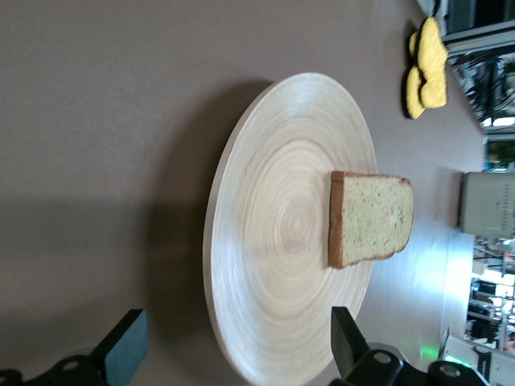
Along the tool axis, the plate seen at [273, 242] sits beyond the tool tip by 134 millimeters.
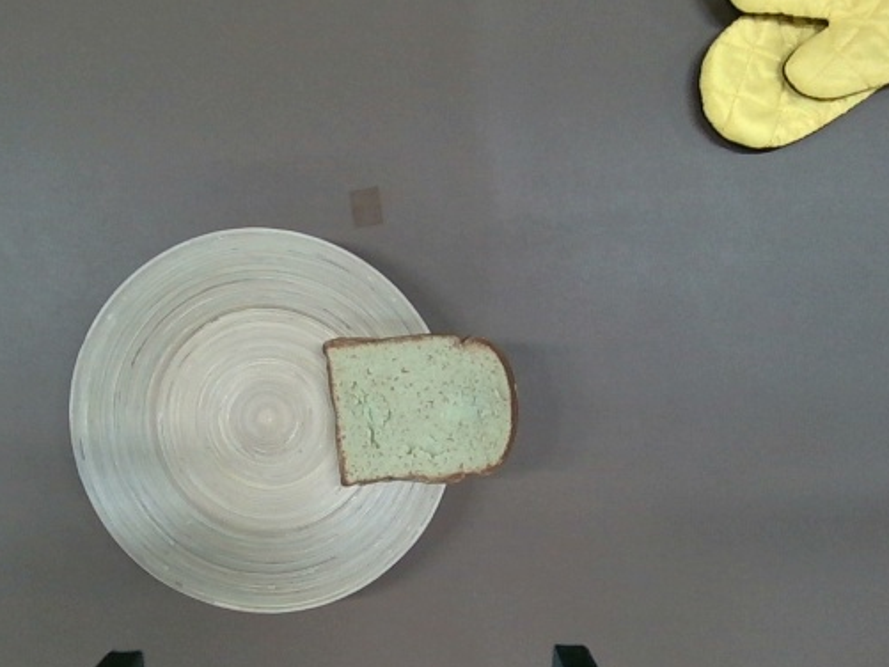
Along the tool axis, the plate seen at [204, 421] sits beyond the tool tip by 404 millimeters.
